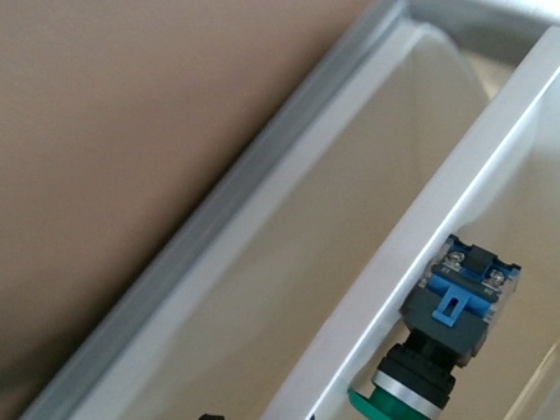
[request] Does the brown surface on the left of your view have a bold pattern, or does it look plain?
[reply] It looks plain, with no bold pattern on it.
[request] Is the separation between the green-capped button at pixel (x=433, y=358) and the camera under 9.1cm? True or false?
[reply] false
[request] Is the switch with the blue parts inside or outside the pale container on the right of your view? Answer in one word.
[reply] Inside
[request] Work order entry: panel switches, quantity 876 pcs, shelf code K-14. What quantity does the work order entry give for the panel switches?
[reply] 876 pcs
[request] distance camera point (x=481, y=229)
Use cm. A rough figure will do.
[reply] about 22cm
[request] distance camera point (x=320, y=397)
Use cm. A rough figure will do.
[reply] about 13cm
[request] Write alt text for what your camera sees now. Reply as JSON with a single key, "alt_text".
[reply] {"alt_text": "A push button switch with a green cap and a blue and black body lying in a pale bin, beside an empty compartment."}
